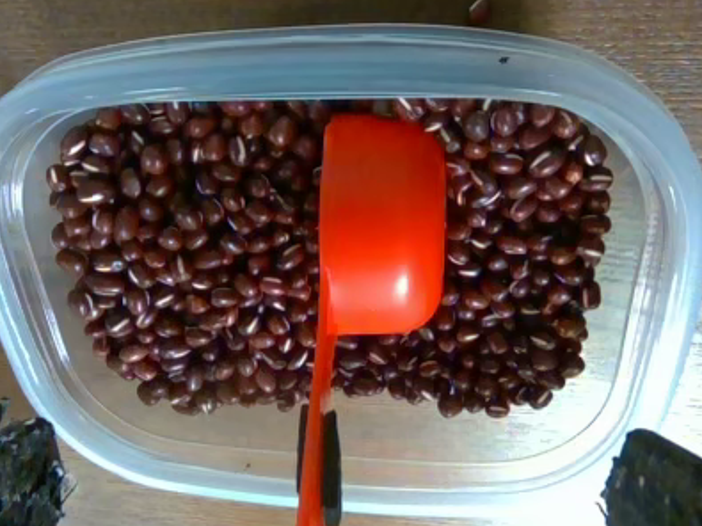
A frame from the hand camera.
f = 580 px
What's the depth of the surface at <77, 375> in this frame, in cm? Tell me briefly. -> Roughly 16.0 cm from the viewpoint.
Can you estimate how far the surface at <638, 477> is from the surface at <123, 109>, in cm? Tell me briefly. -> Best guess: 12.8 cm.
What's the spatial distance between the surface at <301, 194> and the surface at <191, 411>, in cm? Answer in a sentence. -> My estimate is 7.3 cm.
